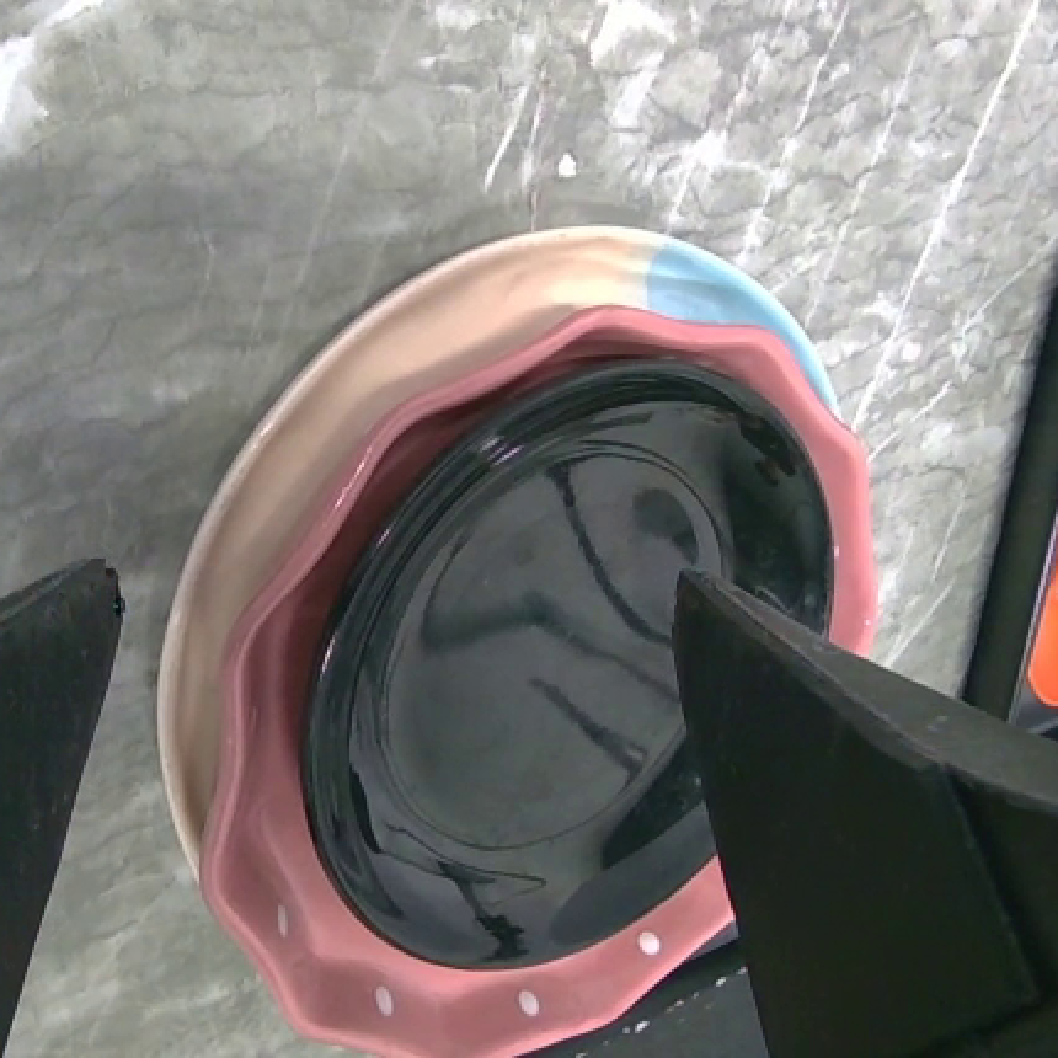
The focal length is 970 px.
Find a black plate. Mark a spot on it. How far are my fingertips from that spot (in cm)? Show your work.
Where the fingertips would meet: pixel (393, 588), depth ≈ 14.9 cm
Black plate: pixel (503, 793), depth ≈ 22.9 cm
Forward = object depth - fingertip depth = 22.9 - 14.9 = 8.0 cm
Right of the fingertips ≈ 2.3 cm
Down from the fingertips ≈ 5.9 cm
Distance = √(forward² + right² + down²) = √(8.0² + 2.3² + 5.9²) = 10.2 cm
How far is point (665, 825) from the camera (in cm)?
25.0
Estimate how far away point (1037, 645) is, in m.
0.372
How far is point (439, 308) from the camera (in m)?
0.206
